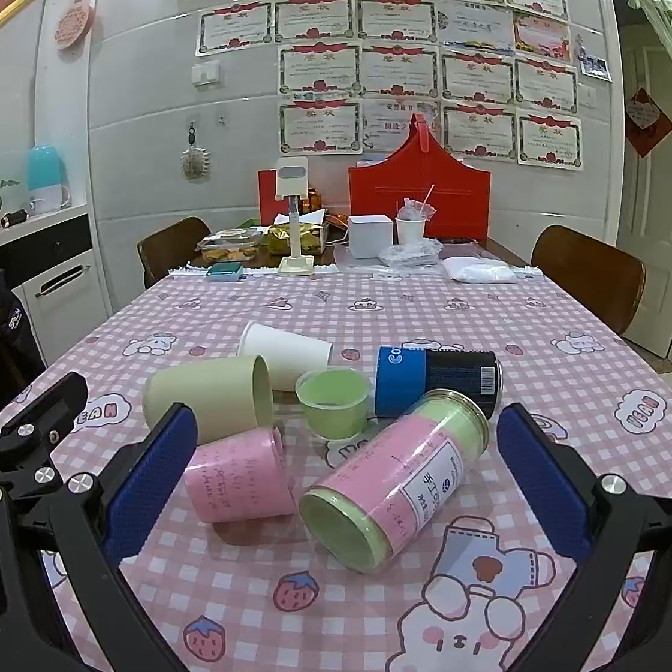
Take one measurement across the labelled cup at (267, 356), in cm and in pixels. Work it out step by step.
True span ≈ 7.8 cm
Edge pixels: (237, 348), (317, 370)
Apparent span = √((317 − 237)² + (370 − 348)²) = 83 px
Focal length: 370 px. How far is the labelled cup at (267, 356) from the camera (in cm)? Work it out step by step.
Depth = focal length × true span ÷ apparent span = 370 × 7.8 ÷ 83 = 34.8 cm
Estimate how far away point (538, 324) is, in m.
0.491
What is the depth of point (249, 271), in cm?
73.0
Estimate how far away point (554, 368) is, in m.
0.380
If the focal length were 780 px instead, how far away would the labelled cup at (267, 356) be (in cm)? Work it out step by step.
Depth = focal length × true span ÷ apparent span = 780 × 7.8 ÷ 83 = 73.3 cm
